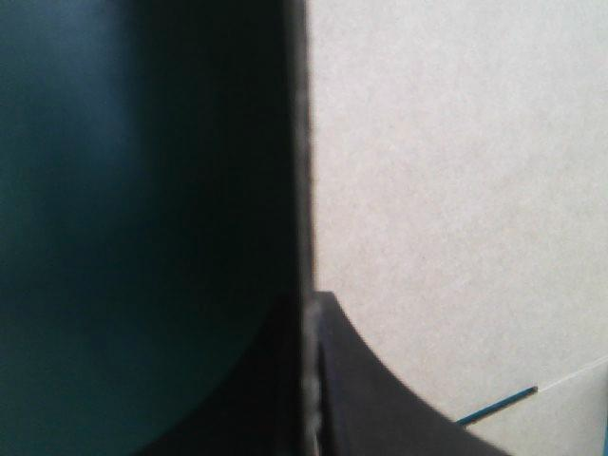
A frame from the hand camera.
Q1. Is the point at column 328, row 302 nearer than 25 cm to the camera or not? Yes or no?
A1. Yes.

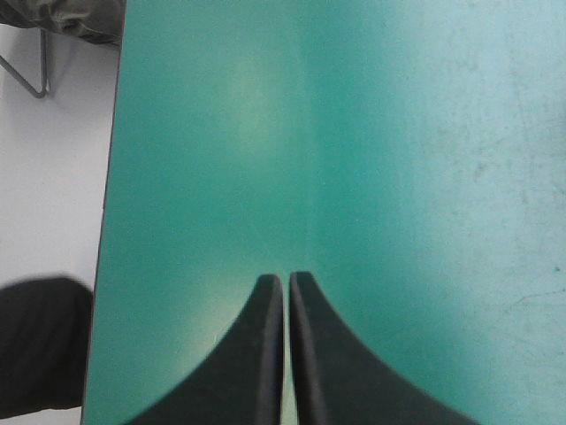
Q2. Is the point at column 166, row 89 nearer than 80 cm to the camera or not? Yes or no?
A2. Yes.

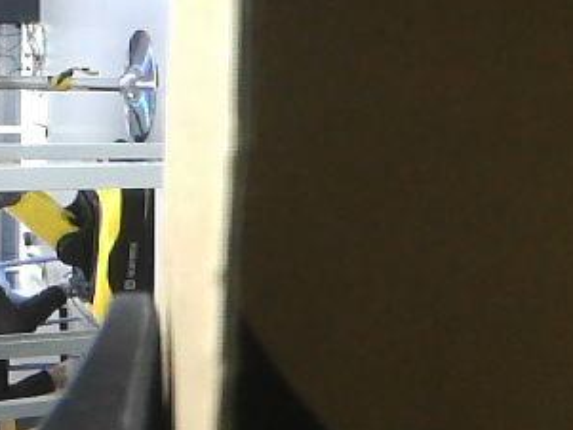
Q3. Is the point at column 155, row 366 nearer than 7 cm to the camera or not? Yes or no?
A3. No.

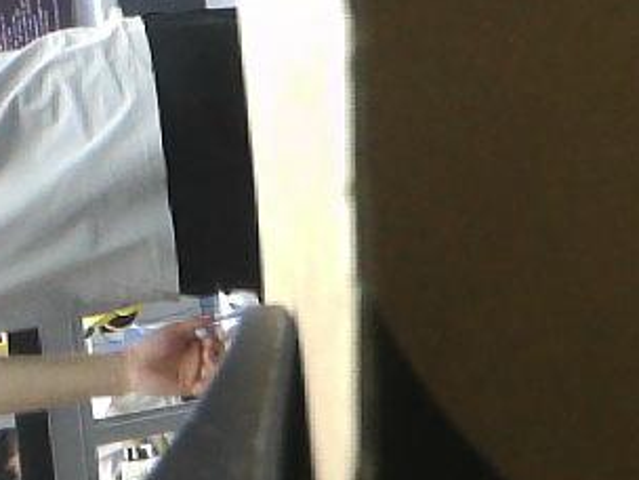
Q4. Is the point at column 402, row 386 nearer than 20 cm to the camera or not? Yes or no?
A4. Yes.

